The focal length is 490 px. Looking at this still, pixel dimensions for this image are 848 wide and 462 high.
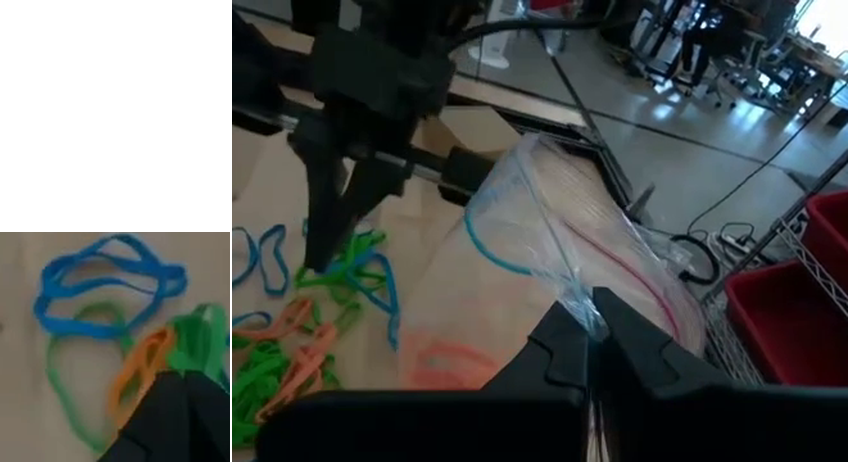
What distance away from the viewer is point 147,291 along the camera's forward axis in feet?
0.789

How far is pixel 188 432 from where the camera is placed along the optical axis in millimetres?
78

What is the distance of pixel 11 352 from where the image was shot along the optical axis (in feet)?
0.746

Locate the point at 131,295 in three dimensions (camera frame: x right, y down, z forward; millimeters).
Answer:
(8, -25, 240)

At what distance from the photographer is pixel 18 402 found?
0.217 m

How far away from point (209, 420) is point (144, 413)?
11 mm

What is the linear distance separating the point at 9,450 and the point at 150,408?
0.450 ft

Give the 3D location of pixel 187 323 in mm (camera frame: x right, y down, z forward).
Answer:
(32, -11, 210)

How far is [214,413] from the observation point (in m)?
0.083

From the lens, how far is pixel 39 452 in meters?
0.208

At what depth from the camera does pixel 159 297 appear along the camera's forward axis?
0.237 meters

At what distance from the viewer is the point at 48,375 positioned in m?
0.222

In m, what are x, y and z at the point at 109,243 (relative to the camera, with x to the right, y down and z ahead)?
(-0.003, -0.055, 0.254)

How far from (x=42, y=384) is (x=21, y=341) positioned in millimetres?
24

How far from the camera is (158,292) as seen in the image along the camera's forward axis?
23.9cm
